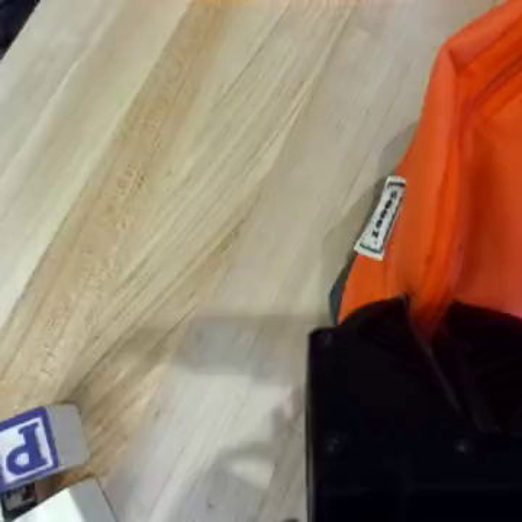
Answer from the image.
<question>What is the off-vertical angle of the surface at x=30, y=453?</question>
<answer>88°</answer>
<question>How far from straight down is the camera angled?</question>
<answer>15°</answer>
